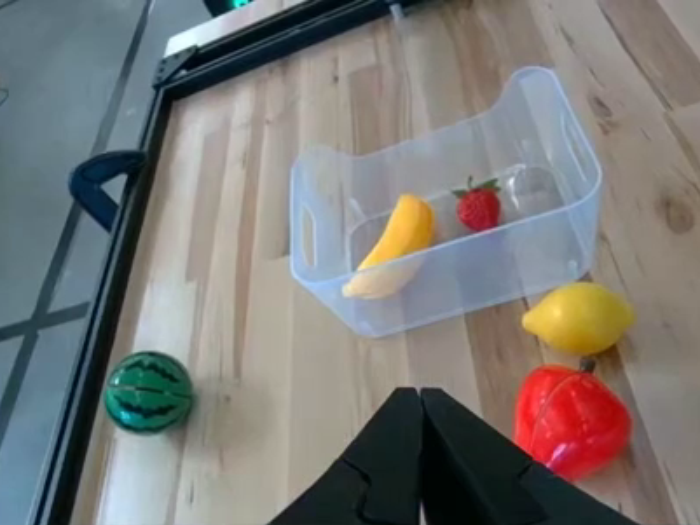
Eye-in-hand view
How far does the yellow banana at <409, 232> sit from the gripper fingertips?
31.2 centimetres
